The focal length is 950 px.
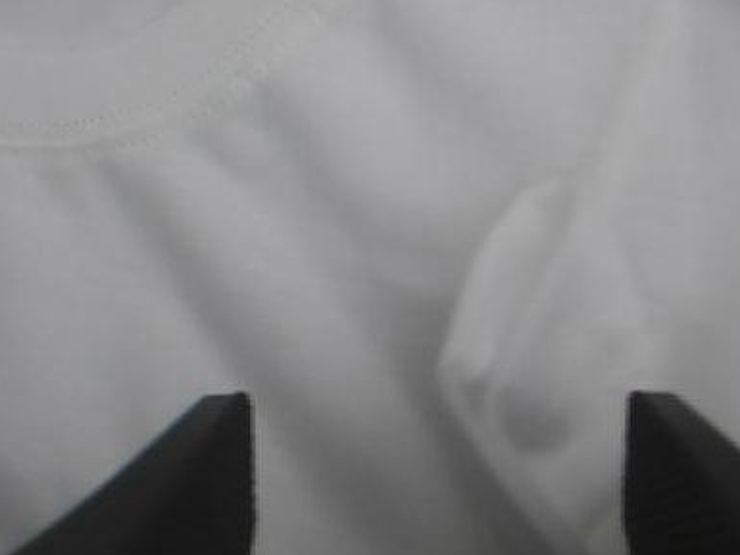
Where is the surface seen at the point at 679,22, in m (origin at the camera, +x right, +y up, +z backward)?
(0.055, 0.045, -0.163)

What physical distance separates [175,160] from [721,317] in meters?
0.11

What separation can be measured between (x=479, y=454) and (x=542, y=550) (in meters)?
0.02

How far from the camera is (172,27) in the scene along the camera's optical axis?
0.19 meters

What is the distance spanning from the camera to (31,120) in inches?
7.92

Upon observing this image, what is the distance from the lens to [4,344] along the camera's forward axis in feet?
0.66

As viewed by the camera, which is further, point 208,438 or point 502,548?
point 502,548

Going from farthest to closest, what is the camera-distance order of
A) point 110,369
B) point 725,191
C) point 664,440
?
point 110,369
point 725,191
point 664,440

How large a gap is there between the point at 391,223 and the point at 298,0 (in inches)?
1.88

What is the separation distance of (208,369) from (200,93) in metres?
0.06

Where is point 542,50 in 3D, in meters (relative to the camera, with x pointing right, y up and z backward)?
(0.032, 0.042, -0.170)

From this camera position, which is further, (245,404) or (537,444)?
(537,444)

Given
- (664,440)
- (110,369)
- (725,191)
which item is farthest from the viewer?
(110,369)

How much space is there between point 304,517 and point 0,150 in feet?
0.33

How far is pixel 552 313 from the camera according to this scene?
6.66 inches

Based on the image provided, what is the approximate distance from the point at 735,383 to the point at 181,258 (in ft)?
0.35

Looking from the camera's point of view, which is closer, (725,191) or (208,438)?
(208,438)

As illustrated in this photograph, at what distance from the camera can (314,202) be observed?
0.602 ft

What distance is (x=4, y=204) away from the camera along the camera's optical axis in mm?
202

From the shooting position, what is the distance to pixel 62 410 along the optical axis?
197 millimetres

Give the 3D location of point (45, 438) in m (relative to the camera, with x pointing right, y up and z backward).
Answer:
(-0.065, -0.032, -0.198)

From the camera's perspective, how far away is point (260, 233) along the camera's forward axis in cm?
18.7

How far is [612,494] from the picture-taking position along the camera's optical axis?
0.543ft
